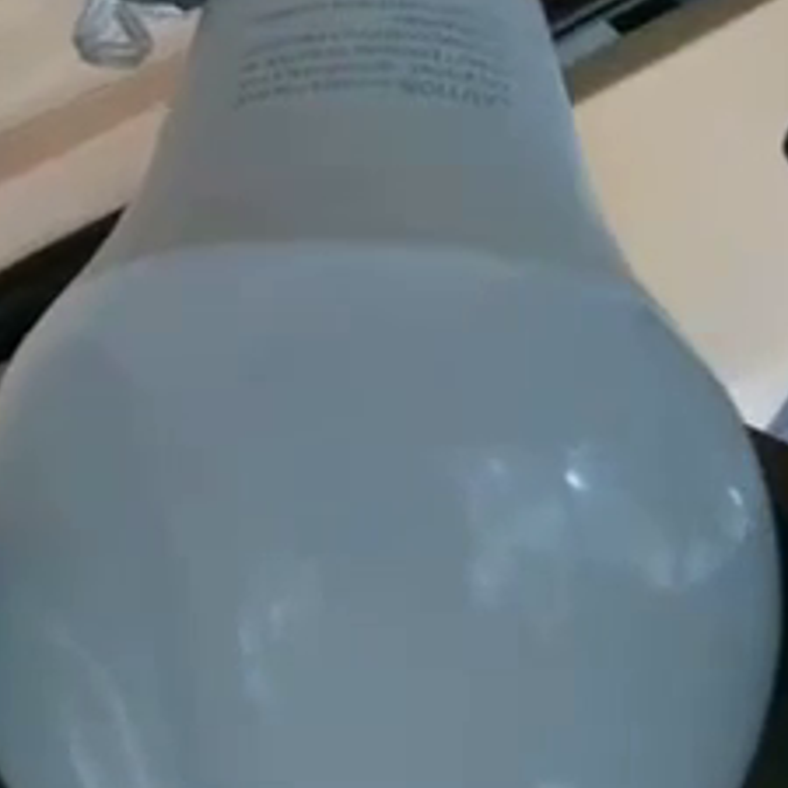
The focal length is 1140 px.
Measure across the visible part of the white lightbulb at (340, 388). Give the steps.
True size ~ 4.5 cm
Endpoints: (1, 388), (719, 388)
Size in pixels = 719 - 1 = 718 px
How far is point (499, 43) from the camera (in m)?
0.085
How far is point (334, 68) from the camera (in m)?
0.078
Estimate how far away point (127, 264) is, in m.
0.070
